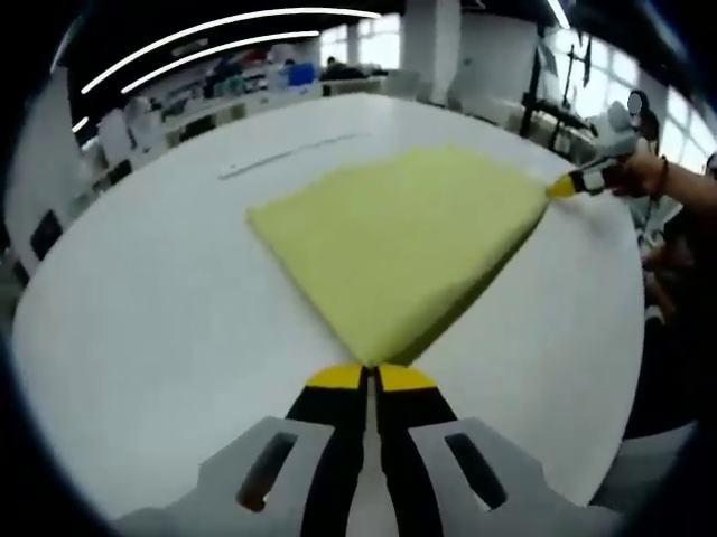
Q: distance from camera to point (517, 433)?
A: ~9.5 cm
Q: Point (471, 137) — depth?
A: ~44.9 cm
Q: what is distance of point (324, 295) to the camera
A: ~16.0 cm
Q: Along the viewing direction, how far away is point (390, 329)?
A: ~14.0 cm
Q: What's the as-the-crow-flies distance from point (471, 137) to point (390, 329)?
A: ~50.2 cm
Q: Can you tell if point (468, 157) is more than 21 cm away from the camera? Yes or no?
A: yes
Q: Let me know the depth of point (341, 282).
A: ~16.5 cm
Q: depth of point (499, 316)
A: ~15.3 cm
